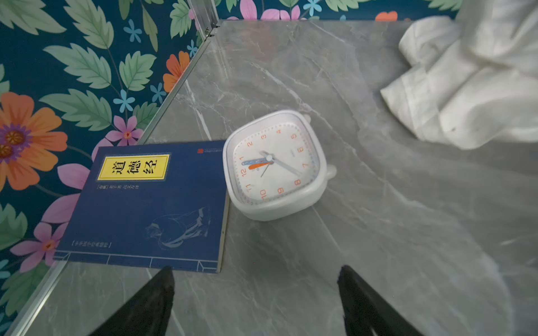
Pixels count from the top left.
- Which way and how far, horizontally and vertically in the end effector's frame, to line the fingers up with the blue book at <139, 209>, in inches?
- left by 5.1 inches / down by 1.6 inches
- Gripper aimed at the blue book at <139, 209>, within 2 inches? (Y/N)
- N
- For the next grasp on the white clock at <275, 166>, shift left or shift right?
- right
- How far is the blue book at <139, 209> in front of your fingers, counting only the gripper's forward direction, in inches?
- about 4.2 inches
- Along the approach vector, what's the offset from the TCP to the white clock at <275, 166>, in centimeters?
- about 9.6 centimeters
